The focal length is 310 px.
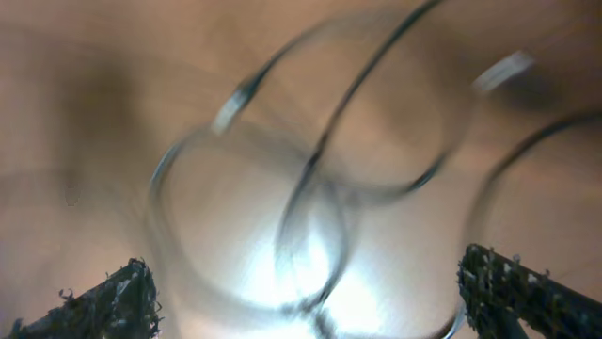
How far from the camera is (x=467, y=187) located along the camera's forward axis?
20.8cm

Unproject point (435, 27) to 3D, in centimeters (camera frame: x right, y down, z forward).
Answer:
(9.8, -10.0, 21.5)

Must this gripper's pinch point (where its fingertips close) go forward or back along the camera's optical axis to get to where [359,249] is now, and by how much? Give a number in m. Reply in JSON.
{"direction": "forward", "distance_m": 0.135}

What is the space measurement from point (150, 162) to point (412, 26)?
25.5cm

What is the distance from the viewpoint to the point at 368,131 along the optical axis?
0.750 feet

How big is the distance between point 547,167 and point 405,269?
0.11 meters

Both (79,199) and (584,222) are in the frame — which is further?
(79,199)

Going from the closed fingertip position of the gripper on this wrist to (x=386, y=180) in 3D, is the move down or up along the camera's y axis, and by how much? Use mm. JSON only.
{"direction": "up", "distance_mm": 26}

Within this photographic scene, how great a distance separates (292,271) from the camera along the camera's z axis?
0.807 feet

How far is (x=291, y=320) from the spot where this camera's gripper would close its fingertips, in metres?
0.17

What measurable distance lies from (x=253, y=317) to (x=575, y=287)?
227 mm

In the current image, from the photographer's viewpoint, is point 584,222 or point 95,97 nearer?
point 584,222

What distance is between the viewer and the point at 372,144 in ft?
0.75

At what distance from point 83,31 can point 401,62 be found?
0.33 m

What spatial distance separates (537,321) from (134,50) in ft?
1.15

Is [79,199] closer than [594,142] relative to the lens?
No

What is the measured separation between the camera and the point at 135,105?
0.977ft

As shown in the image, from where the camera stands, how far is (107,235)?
0.31 metres

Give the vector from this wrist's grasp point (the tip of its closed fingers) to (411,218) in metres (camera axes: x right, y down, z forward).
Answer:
(0.082, 0.002, 0.124)

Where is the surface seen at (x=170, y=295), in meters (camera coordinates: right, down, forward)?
(-0.119, 0.118, 0.282)

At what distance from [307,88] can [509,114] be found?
0.467 ft

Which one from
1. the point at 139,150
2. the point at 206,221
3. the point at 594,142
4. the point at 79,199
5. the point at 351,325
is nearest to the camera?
the point at 594,142

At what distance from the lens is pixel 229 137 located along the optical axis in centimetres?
26.5

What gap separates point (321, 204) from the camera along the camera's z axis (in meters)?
0.24

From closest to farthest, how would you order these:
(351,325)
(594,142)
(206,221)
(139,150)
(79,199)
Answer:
(594,142) → (351,325) → (206,221) → (139,150) → (79,199)

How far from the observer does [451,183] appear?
21.1 cm

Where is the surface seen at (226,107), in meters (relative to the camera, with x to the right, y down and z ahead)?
(-0.063, -0.053, 0.266)
